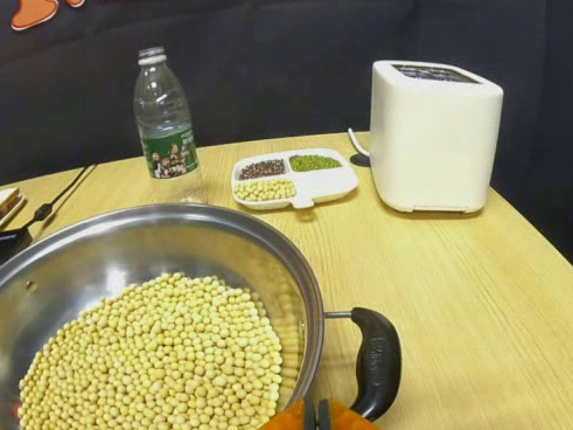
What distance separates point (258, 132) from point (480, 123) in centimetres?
45.6

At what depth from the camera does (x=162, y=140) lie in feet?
1.181

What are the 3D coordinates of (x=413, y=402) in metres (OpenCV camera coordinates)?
(0.073, 0.122, 0.181)

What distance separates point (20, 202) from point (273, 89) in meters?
0.490

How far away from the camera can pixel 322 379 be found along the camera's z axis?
0.206 m

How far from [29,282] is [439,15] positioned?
759mm

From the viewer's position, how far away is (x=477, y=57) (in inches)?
23.17

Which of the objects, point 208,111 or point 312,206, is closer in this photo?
point 312,206

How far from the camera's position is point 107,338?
227 millimetres

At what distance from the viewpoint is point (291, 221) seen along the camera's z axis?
378 mm

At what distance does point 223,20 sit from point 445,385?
0.670 m

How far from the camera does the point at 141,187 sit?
49.6 cm

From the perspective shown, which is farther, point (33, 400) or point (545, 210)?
point (545, 210)

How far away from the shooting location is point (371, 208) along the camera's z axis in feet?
1.269

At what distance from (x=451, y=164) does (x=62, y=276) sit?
35.8 cm

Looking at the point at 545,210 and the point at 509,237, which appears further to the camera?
the point at 545,210

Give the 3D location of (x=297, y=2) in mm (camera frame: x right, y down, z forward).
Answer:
(11, -429, 561)

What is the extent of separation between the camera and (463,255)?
0.992 feet

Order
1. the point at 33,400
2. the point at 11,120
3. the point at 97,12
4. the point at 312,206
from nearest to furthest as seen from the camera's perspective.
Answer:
1. the point at 33,400
2. the point at 312,206
3. the point at 97,12
4. the point at 11,120

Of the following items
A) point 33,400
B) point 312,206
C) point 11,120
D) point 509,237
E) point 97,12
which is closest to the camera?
point 33,400

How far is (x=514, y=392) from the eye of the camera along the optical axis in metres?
0.172

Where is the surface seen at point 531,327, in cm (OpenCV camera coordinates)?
(17.9, 9.0, 21.6)

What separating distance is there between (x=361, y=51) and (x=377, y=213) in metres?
0.417
